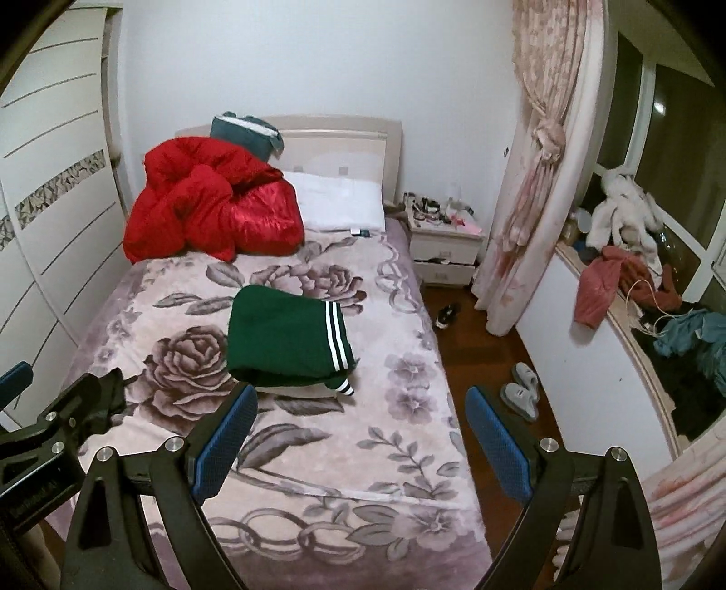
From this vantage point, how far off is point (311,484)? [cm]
52.1

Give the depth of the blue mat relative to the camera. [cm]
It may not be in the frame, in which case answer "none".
none

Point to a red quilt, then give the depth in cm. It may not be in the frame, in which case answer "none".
(208,204), 99.1 cm

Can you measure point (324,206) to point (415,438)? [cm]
115.8

